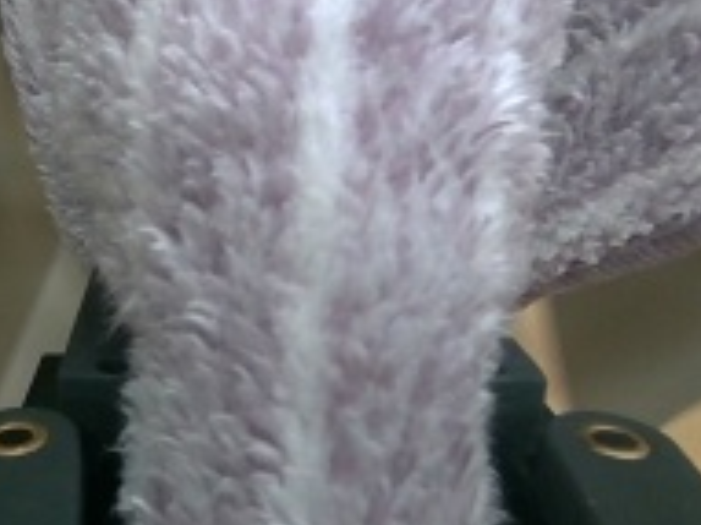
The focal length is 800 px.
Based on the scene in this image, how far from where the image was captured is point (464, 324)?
7.4 cm

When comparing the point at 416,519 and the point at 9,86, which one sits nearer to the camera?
the point at 416,519

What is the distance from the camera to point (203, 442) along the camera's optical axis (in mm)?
69

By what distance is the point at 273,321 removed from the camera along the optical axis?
0.07m

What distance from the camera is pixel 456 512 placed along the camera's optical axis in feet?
0.23

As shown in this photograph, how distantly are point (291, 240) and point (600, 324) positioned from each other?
5.20 inches

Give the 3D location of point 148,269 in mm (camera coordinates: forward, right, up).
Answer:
(73, -19, -1)

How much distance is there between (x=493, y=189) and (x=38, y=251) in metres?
0.12

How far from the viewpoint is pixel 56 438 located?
0.226 ft

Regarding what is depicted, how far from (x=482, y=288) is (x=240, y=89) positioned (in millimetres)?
28

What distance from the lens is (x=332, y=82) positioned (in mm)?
74

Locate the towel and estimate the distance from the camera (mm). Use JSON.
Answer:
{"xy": [306, 302], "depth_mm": 69}

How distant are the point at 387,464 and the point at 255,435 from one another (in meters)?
0.01

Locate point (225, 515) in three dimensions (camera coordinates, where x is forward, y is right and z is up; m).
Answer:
(0.067, -0.011, -0.022)

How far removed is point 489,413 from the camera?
7.7 centimetres

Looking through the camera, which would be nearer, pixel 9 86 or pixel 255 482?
pixel 255 482

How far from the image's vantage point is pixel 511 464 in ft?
0.27
